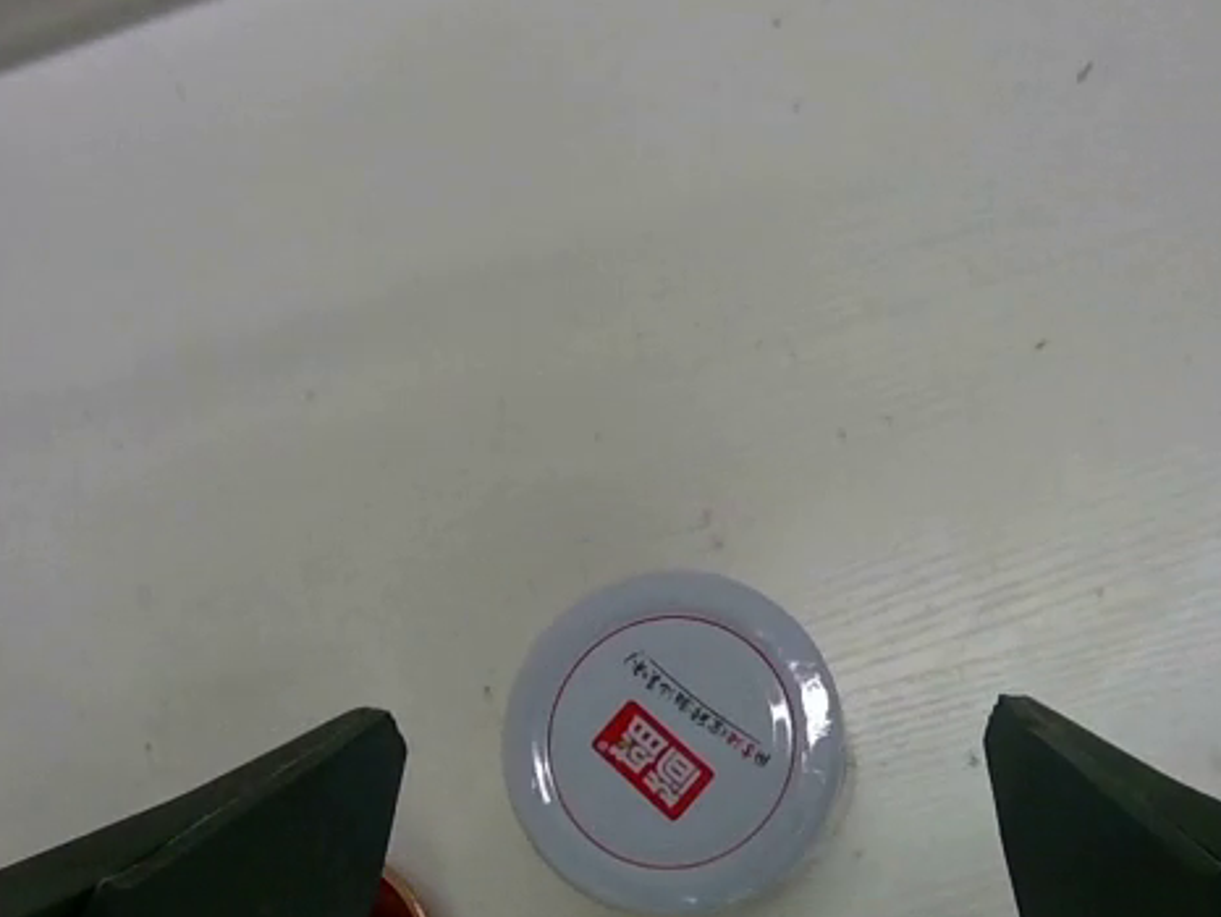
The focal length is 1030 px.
The real width of the white-lidded jar at (672, 740) is roughly 0.06 meters.
In camera coordinates, the white-lidded jar at (672, 740) has a depth of 0.18 meters.
